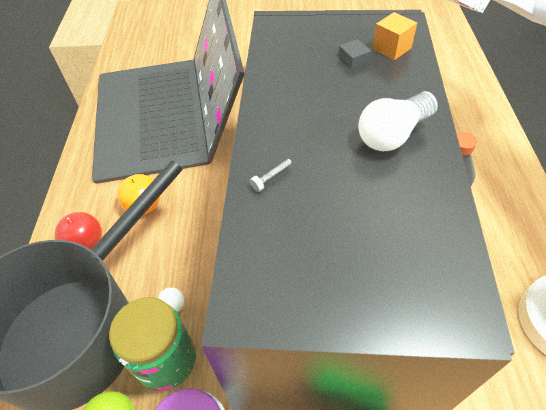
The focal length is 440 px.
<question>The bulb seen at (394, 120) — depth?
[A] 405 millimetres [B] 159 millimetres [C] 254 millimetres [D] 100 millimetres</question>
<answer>A</answer>
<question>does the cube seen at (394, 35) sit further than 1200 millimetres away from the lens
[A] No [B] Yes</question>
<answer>A</answer>
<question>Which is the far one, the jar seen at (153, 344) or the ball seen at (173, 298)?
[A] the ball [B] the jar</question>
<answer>A</answer>
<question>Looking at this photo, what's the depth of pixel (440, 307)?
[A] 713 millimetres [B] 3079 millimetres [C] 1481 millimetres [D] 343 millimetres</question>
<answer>D</answer>
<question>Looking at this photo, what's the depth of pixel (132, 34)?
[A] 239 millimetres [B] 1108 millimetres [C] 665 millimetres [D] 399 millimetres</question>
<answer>B</answer>
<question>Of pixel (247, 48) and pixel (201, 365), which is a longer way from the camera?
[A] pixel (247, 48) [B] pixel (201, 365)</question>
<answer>A</answer>
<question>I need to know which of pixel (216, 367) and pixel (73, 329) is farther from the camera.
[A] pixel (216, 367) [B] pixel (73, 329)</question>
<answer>B</answer>
